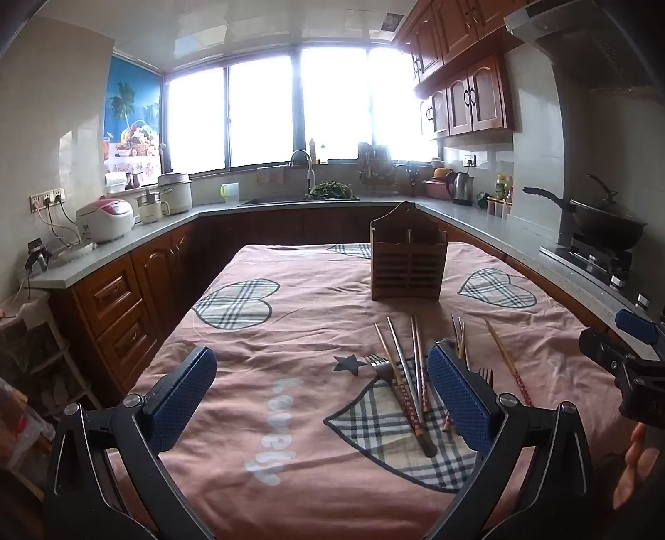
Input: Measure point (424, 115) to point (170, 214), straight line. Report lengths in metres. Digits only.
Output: 2.09
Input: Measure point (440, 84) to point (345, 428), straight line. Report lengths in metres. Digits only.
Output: 1.97
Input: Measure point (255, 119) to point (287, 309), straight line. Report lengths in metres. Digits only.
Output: 2.18
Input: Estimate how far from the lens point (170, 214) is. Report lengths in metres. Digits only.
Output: 1.57
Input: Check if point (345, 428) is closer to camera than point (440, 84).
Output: Yes
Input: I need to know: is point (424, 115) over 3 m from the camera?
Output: No
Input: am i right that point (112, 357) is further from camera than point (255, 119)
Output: No
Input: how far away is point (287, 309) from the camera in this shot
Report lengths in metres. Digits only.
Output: 0.46
